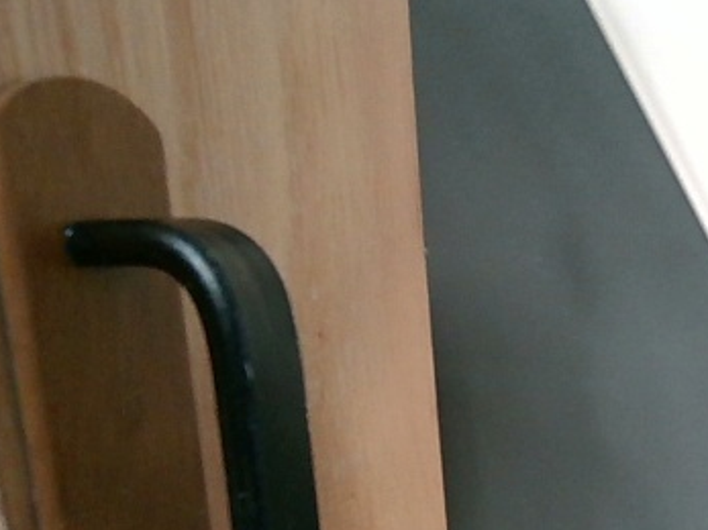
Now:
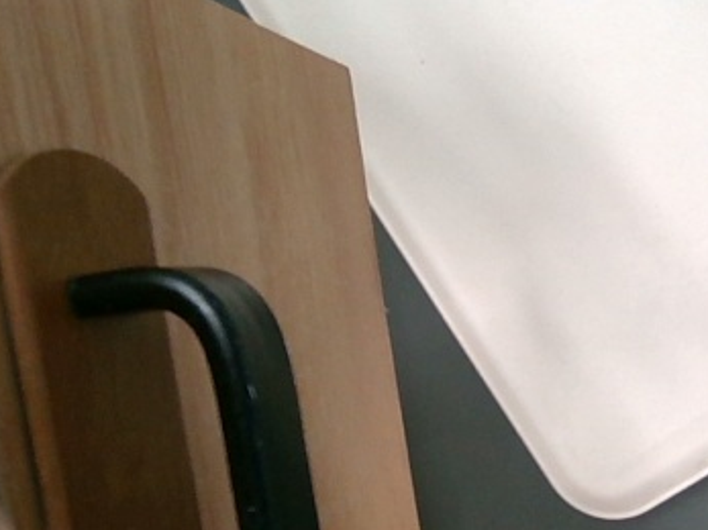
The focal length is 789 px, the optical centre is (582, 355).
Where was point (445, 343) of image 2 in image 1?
[707, 273]
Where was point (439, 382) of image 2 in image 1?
[693, 315]
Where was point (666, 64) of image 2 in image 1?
out of view
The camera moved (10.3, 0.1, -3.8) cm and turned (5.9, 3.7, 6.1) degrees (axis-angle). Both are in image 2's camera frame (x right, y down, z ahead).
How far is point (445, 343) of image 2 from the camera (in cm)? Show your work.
In image 1: (707, 273)
Lens distortion: small
Corrected for the turn = (707, 273) rotated by (-5.9, -3.7, -6.1) degrees = (650, 345)
Parallax in x = 650 - 445 = 205 px
Pixels from centre = 650 - 582 = 68 px
Depth = (focal length * move right - pixels from centre * move ahead) / parallax = (789 * 10.3 - 68 * (-3.8)) / 205 = (8126.7 - (-258.4)) / 205 = 8385.1 / 205 = 40.9 cm
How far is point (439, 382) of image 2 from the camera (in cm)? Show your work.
In image 1: (693, 315)
Lens distortion: small
Corrected for the turn = (693, 315) rotated by (-5.9, -3.7, -6.1) degrees = (641, 387)
Parallax in x = 641 - 439 = 202 px
Pixels from centre = 641 - 582 = 59 px
Depth = (focal length * move right - pixels from centre * move ahead) / parallax = (789 * 10.3 - 59 * (-3.8)) / 202 = (8126.7 - (-224.2)) / 202 = 8350.9 / 202 = 41.3 cm
